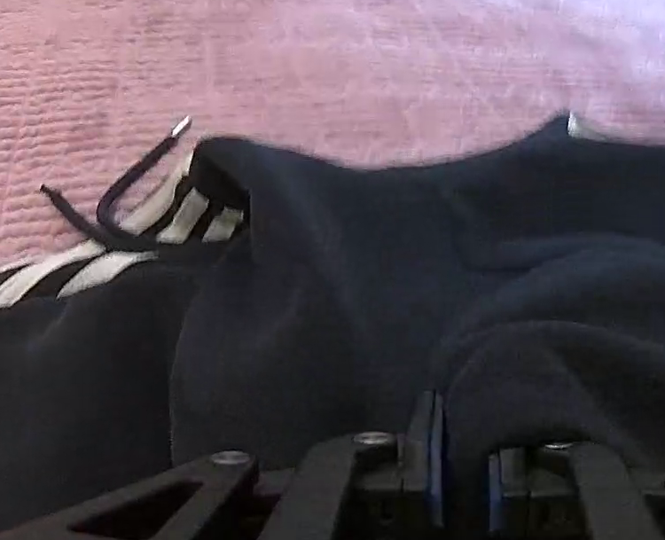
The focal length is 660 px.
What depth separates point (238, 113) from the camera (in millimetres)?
402

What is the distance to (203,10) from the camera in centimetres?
49.4

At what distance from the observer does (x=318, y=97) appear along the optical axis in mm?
428

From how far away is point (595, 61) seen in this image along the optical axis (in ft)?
1.758

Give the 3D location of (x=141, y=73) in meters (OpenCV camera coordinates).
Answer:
(-0.134, -0.130, 0.424)

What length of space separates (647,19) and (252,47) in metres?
0.472

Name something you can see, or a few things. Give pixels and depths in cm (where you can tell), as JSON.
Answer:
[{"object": "dark navy garment", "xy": [557, 259]}, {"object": "drawstring", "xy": [110, 198], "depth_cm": 33.5}]

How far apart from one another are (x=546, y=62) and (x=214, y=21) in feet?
0.904

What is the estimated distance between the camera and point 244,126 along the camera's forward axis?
0.396 meters

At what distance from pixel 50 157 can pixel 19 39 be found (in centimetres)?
15.4

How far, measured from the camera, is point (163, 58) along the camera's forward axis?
43.8 centimetres

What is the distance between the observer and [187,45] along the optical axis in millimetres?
453

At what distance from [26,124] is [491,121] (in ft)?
1.014

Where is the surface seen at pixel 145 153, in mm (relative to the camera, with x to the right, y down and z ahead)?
(-109, -65, 367)

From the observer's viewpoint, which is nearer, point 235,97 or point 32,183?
point 32,183

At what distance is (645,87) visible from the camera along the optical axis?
520 millimetres
